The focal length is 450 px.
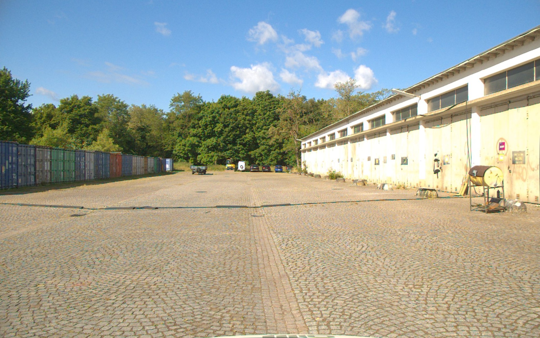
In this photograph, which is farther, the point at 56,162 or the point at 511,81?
the point at 56,162

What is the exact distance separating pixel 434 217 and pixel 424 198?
642 centimetres

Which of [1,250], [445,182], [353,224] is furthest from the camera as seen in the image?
[445,182]

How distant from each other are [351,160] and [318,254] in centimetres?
3612

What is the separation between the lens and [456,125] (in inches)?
857

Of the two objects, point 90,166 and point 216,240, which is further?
point 90,166

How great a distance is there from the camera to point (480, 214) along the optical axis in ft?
41.2

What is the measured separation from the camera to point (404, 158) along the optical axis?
29020 mm

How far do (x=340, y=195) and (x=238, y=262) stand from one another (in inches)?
565

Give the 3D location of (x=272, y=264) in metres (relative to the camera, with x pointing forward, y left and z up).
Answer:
(7.35, 0.04, -1.50)

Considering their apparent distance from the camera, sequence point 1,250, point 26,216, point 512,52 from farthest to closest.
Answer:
point 512,52 → point 26,216 → point 1,250

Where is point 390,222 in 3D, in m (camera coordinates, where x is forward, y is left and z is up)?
(11.63, -2.98, -1.38)

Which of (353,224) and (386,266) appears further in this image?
(353,224)

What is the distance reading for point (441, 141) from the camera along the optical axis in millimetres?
23410

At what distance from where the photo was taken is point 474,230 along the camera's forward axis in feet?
32.4

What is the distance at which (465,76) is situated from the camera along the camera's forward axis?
20.6 meters

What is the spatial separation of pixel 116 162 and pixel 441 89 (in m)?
36.6

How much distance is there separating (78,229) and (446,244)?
8.48 m

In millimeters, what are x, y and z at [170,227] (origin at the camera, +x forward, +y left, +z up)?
(11420, 2620, -1455)

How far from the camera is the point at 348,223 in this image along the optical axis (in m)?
11.8

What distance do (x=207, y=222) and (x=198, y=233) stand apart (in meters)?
1.97

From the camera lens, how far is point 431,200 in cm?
1746

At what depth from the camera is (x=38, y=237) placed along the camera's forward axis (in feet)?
32.8
